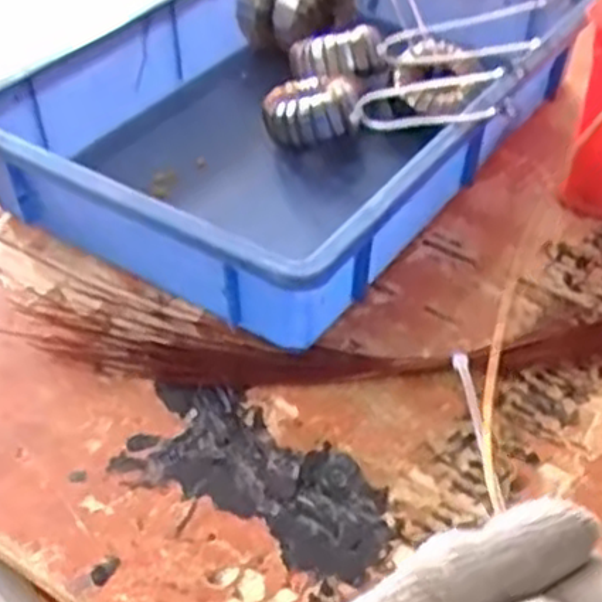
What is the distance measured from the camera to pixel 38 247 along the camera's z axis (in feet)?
2.056

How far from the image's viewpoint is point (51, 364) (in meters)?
0.545

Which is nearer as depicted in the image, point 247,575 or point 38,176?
point 247,575

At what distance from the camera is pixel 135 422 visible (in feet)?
1.673

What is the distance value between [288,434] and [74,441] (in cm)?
11.9

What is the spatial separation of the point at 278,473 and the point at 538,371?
17.2 cm

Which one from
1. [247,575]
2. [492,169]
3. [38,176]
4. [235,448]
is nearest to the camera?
[247,575]

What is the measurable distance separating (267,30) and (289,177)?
0.137 meters

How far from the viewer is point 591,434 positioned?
1.649 ft

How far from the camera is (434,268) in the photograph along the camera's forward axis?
1.990 ft

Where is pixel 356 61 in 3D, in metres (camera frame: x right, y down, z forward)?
(0.042, -0.182, 0.701)

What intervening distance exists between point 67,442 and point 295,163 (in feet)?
0.975

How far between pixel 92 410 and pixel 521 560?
1.088ft

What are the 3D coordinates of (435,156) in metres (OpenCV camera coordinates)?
(0.084, -0.090, 0.569)

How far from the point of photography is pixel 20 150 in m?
0.552

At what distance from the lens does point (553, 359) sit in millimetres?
540

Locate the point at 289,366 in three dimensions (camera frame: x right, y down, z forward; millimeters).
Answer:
(-7, 39, 539)

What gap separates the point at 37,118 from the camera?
26.25 inches

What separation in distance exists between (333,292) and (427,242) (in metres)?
0.119

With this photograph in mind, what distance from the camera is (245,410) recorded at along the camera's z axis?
0.516 m

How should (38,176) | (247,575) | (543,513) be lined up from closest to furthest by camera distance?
(543,513) → (247,575) → (38,176)

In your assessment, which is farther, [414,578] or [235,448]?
[235,448]

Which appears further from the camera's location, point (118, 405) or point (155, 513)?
point (118, 405)
